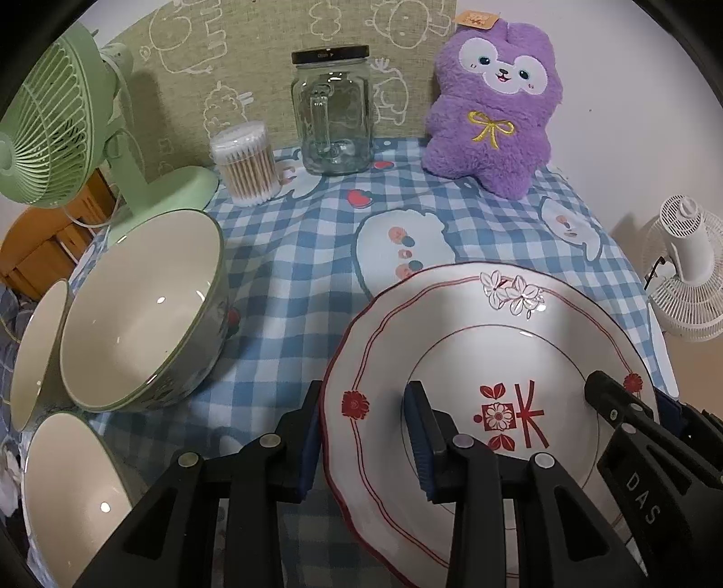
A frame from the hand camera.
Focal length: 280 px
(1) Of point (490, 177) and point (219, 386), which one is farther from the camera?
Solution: point (490, 177)
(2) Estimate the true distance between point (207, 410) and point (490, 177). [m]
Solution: 0.307m
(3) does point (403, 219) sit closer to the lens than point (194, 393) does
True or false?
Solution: false
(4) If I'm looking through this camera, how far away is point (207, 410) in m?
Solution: 0.140m
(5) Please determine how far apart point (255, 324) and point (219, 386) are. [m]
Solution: 0.047m
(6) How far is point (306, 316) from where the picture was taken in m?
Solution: 0.172m
